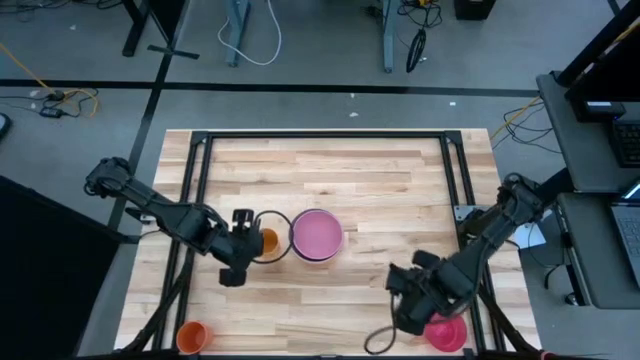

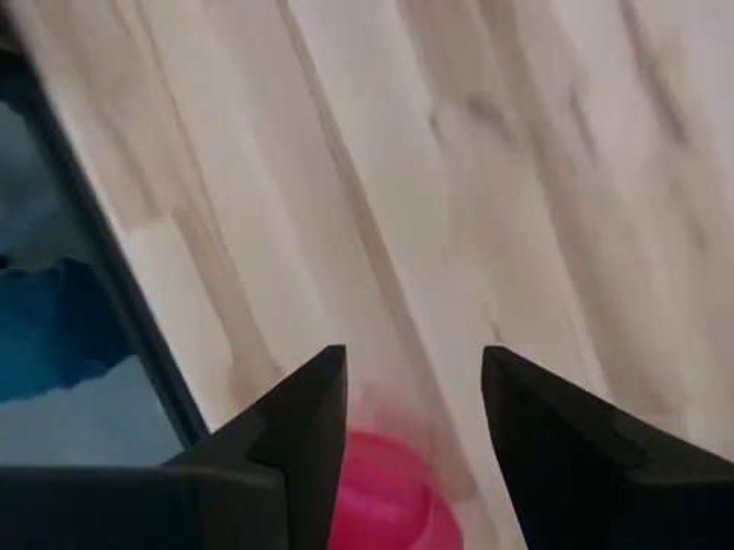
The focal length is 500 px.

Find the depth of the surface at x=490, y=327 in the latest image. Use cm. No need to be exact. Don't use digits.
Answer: Twenty-seven centimetres.
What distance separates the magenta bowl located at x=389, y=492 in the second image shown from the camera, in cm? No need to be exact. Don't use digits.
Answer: Twenty-seven centimetres.
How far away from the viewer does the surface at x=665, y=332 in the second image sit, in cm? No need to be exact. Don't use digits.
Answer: Twenty-seven centimetres.
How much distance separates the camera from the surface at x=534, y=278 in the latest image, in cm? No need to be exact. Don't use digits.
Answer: Twenty-six centimetres.
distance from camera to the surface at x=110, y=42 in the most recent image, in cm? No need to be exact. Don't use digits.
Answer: Twenty-five centimetres.
